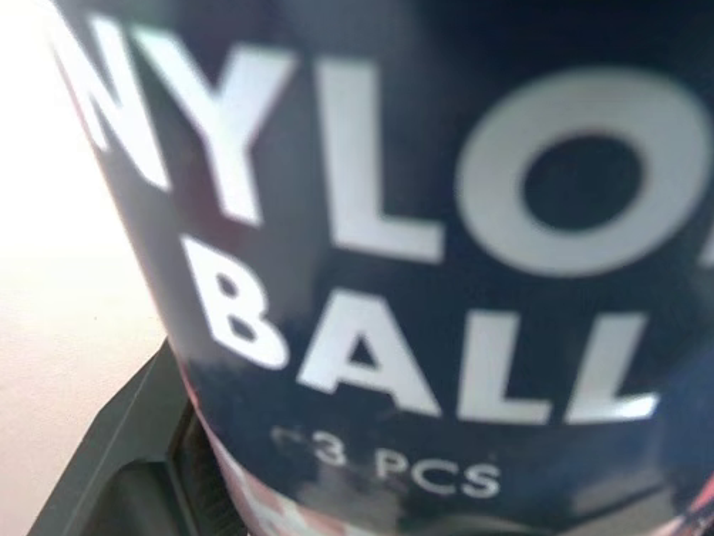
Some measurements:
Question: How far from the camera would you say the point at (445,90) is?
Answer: 34 mm.

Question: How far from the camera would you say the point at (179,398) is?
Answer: 64 mm.

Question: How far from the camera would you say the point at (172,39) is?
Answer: 38 mm.

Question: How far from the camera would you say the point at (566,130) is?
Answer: 34 mm.

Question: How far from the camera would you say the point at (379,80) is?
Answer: 35 mm.

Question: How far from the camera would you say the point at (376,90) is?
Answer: 35 mm.

